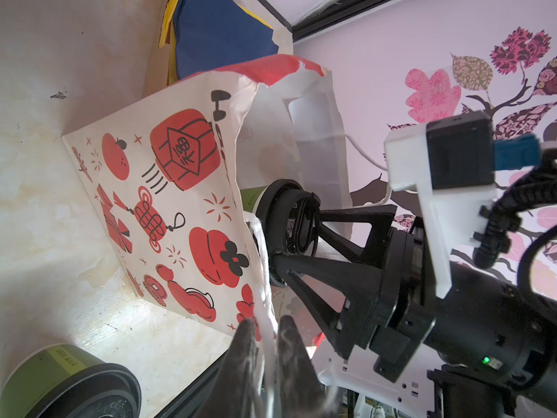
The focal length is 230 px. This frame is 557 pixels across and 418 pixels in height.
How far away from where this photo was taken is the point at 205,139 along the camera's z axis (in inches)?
5.56

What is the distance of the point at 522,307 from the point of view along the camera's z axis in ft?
0.47

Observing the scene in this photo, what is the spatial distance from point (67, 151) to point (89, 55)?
112 millimetres

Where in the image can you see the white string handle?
(261,250)

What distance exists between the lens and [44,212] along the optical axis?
0.753 ft

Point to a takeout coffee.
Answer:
(251, 197)

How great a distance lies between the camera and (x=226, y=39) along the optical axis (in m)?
0.38

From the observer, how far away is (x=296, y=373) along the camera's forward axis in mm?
67

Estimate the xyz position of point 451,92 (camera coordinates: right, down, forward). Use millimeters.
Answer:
(413, -262, 574)

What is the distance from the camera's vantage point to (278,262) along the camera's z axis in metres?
0.19

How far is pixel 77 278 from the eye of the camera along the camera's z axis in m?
0.26

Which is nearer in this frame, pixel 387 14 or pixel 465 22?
pixel 465 22

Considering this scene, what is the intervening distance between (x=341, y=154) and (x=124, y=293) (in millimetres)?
314

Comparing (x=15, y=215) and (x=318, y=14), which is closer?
(x=15, y=215)

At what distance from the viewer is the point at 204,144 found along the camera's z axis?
0.473 feet

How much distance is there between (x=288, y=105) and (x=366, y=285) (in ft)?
0.54

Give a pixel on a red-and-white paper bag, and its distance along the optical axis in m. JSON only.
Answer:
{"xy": [162, 202], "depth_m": 0.186}

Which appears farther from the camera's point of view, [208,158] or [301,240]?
[301,240]

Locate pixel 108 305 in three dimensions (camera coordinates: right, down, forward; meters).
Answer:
(-0.213, 0.113, 0.285)

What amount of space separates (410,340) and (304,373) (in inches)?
3.89
